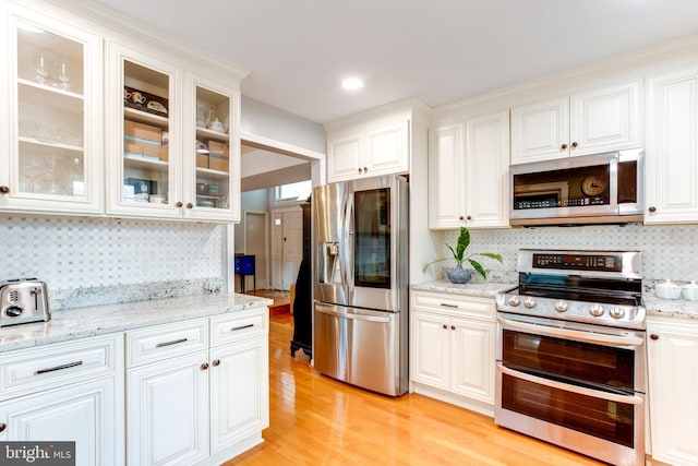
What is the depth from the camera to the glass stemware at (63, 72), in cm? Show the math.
Edges: (61, 59), (65, 90)
True size across the view ~ 15.8 cm
Size in pixels = sqrt((65 - 61)**2 + (90 - 59)**2) = 31 px
Focal length ~ 340 px
Depth = focal length * true size / size in pixels = 340 * 15.8 / 31 = 173.3 cm
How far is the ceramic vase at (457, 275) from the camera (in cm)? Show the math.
Edges: (446, 274), (471, 274)
True size across the view ~ 21.0 cm
Size in pixels = 471 - 446 = 25 px
Depth = focal length * true size / size in pixels = 340 * 21.0 / 25 = 285.6 cm
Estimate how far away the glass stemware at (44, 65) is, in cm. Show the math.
Edges: (45, 49), (43, 84)
True size across the view ~ 16.9 cm
Size in pixels = sqrt((45 - 43)**2 + (84 - 49)**2) = 35 px
Depth = focal length * true size / size in pixels = 340 * 16.9 / 35 = 164.2 cm
